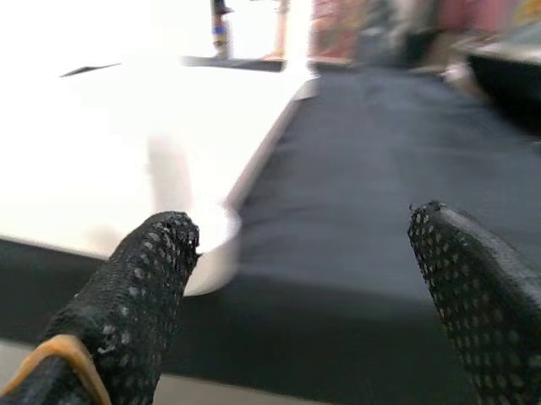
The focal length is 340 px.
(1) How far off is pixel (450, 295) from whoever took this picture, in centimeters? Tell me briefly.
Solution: 7.6 centimetres from the camera.
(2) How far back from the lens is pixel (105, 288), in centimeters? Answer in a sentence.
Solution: I'd say 6.2 centimetres.
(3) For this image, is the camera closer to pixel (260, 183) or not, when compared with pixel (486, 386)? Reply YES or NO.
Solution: NO
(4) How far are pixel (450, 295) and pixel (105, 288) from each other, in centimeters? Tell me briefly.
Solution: Roughly 7.1 centimetres.
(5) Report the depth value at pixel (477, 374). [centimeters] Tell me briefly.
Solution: Somewhere near 6.7 centimetres.
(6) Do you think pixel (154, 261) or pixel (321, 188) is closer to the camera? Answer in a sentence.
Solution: I'd say pixel (154, 261).
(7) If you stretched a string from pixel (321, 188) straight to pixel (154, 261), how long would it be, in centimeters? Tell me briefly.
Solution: About 20.4 centimetres apart.
